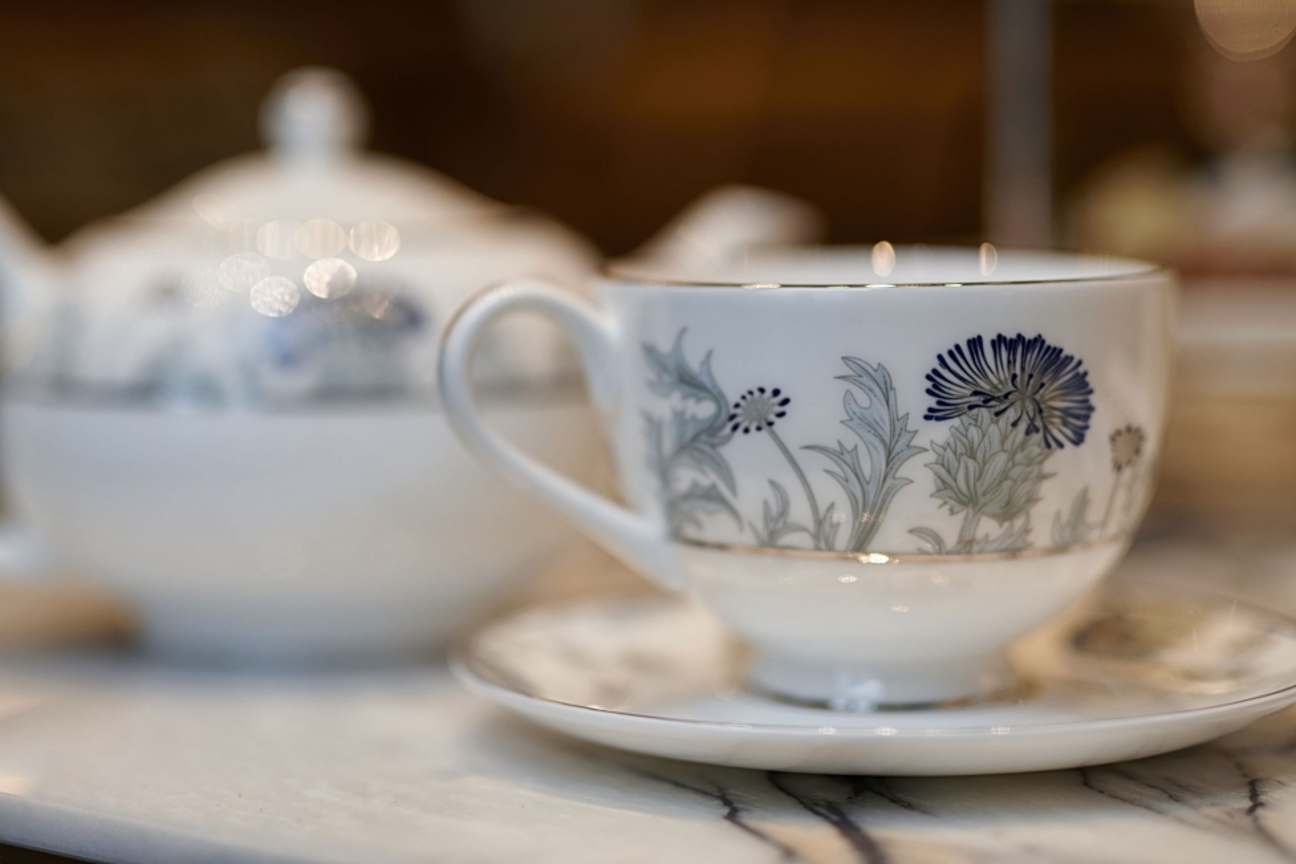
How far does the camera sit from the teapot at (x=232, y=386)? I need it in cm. 49.7 cm
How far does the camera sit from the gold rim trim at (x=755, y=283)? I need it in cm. 42.1 cm
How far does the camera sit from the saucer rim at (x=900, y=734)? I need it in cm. 40.2 cm
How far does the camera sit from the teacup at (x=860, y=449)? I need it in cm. 41.8 cm
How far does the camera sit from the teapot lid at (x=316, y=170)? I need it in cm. 53.9 cm
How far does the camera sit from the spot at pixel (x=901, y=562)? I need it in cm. 42.2 cm
